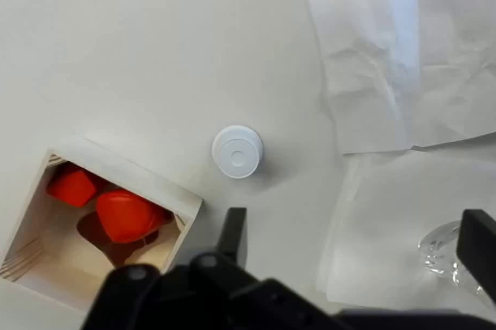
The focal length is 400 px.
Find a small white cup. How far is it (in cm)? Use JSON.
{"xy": [237, 157], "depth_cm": 35.0}
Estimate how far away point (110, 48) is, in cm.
36.5
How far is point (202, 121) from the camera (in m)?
0.386
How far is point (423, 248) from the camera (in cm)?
43.2
